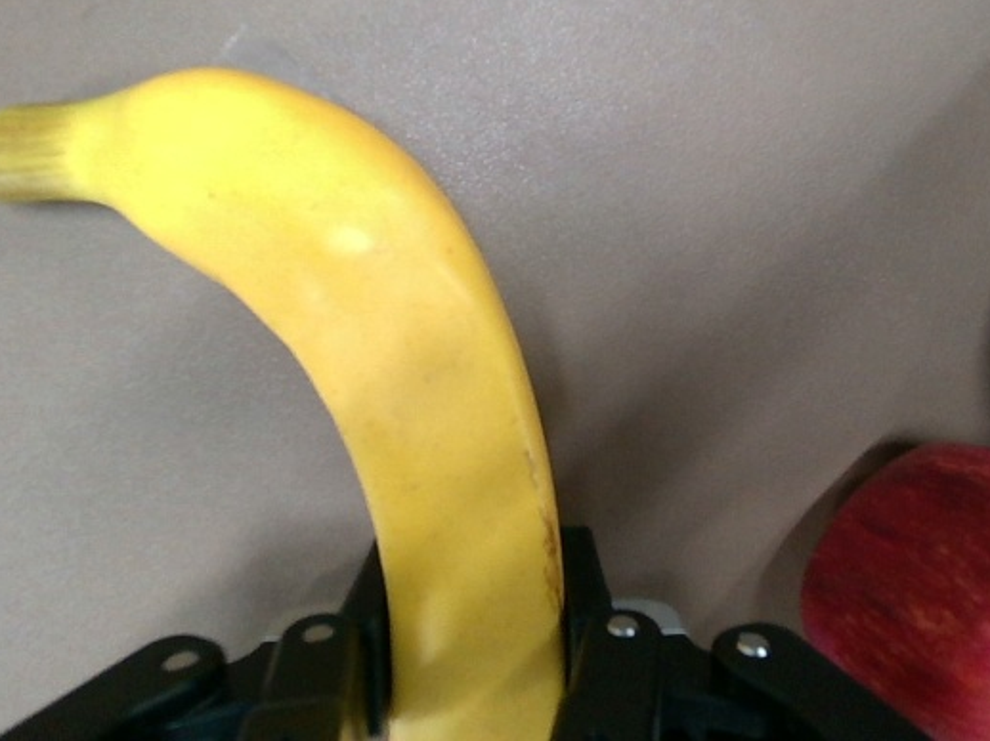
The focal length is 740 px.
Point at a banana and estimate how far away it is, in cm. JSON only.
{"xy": [270, 188], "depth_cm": 12.0}
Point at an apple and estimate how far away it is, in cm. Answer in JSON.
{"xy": [971, 589], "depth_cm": 11.7}
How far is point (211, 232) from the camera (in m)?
0.122
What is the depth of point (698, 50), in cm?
15.6
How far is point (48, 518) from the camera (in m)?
0.150
